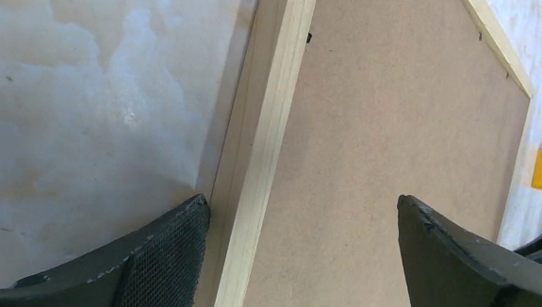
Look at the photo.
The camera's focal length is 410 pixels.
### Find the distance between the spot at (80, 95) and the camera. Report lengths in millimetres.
It's 115 mm away.

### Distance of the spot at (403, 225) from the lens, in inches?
Depth: 5.3 in.

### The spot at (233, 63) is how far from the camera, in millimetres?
Close to 151 mm.

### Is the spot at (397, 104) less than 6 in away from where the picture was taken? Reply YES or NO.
NO

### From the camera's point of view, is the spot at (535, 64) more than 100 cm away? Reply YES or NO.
NO

